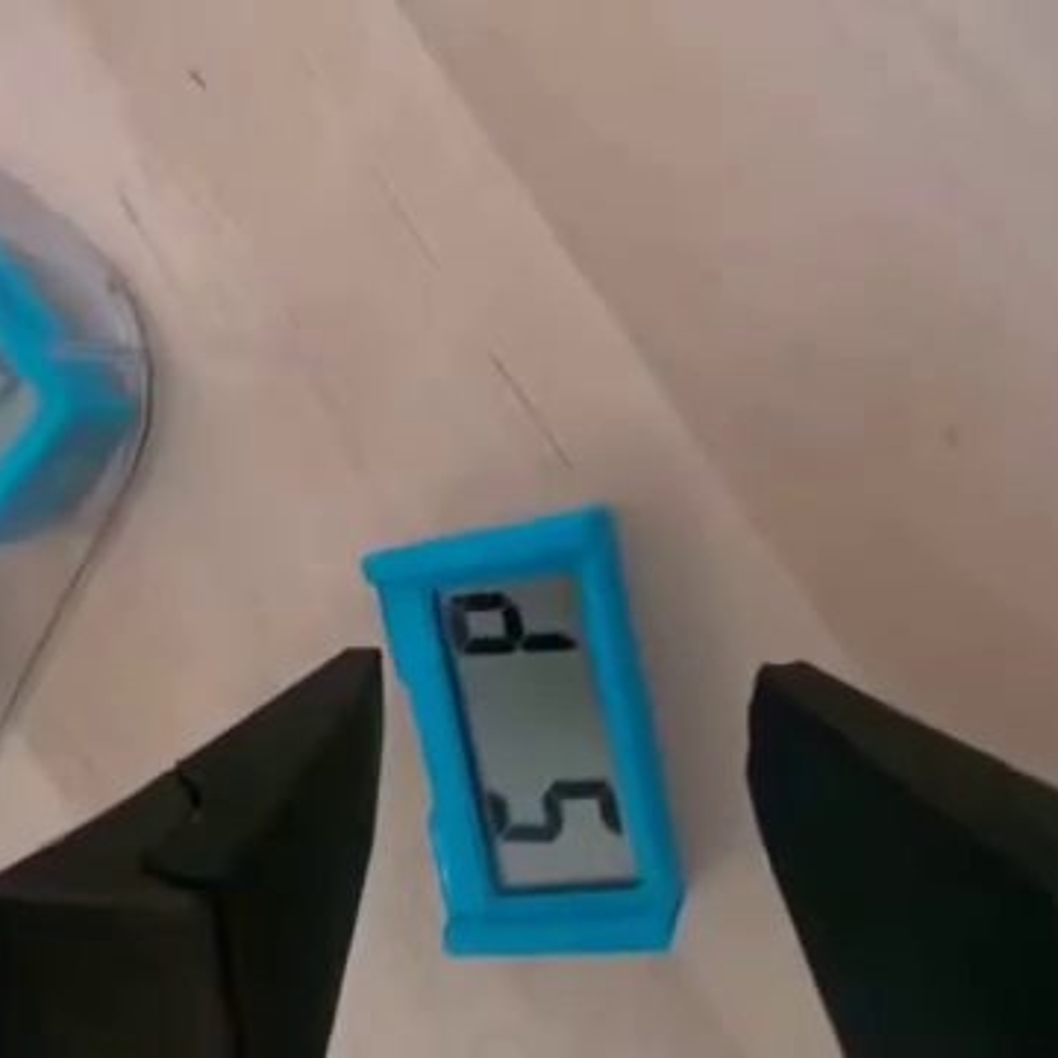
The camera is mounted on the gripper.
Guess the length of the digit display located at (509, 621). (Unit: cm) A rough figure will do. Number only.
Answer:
5
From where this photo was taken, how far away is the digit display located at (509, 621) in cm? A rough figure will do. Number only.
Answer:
14
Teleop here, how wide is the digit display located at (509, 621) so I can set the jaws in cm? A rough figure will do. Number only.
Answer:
2
